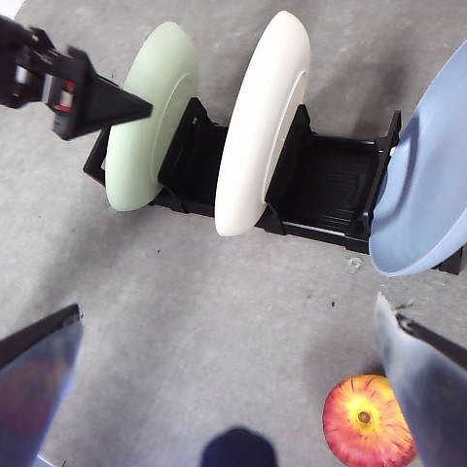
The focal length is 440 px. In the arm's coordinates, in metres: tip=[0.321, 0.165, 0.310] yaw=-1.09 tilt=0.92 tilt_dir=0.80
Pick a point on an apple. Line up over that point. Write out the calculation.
Apple: at (366, 421)
Where the gripper would land: (345, 405)
Offset right in the picture ≈ 0.013 m
Offset up in the picture ≈ -0.011 m
Picture right, in the arm's axes = (cos(yaw), sin(yaw)) = (cos(-1.09), sin(-1.09)) = (0.462, -0.887)
Picture up, in the arm's axes = (-sin(yaw), cos(yaw)) = (0.887, 0.462)
Move = offset right × picture right + offset up × picture up = 0.013 × (0.462, -0.887) + (-0.011) × (0.887, 0.462) = (-0.004, -0.017) m
Goal = tip + move = (0.321, 0.165) + (-0.004, -0.017) = (0.317, 0.148) m
Length of the move = √((-0.004)² + (-0.017)²) = 0.017 m
Lined up to begin with (within 0.02 m)? 0.017 < 0.02, so yes
